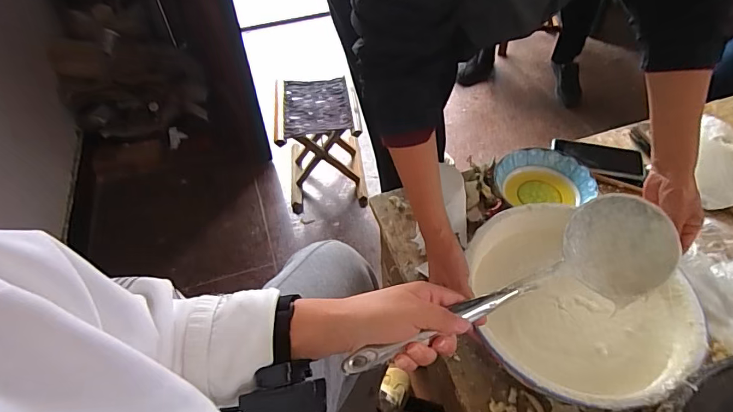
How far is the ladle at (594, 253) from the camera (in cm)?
43.3
